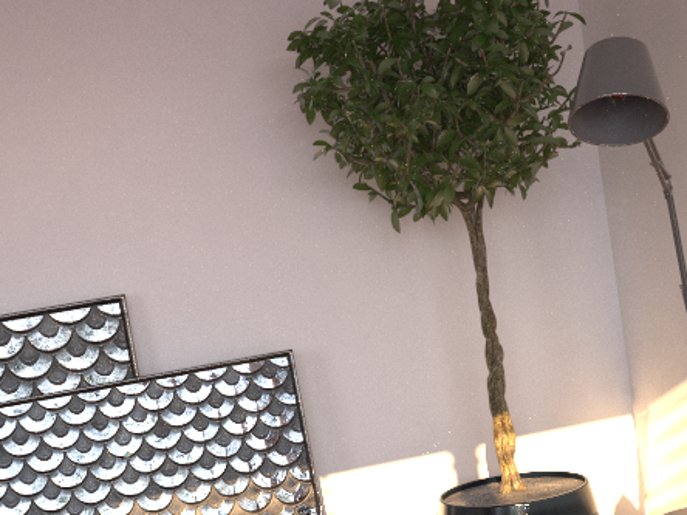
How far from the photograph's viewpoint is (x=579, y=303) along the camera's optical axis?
4.21 metres

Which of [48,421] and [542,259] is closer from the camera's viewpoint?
[48,421]

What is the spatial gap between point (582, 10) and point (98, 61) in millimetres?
1447

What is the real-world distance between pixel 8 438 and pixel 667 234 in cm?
190

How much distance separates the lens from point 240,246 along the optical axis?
3946 millimetres

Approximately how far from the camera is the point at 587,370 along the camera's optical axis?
4.22 meters

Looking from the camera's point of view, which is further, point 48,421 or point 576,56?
point 576,56

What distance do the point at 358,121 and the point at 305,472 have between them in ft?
3.30

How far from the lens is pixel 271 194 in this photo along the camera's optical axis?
13.0ft

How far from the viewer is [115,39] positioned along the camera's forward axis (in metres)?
3.87

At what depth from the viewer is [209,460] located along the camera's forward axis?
12.2 ft

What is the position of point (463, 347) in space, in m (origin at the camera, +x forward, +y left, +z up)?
(4.12, -0.36, -0.27)

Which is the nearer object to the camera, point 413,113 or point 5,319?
point 413,113

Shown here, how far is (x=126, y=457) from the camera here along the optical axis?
3.66 meters

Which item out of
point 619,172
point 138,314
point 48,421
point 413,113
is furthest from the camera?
point 619,172

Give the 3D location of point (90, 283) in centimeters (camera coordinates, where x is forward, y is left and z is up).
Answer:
(383, 71, -7)

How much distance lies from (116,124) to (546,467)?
165 cm

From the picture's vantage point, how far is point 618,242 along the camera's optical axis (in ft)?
13.8

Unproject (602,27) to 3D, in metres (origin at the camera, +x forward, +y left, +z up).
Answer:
(4.10, -0.75, 0.66)

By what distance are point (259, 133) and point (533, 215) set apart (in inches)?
34.2

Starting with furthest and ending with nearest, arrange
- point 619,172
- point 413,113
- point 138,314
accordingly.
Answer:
point 619,172 → point 138,314 → point 413,113

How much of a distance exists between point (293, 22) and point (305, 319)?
2.79ft

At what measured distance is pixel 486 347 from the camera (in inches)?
147
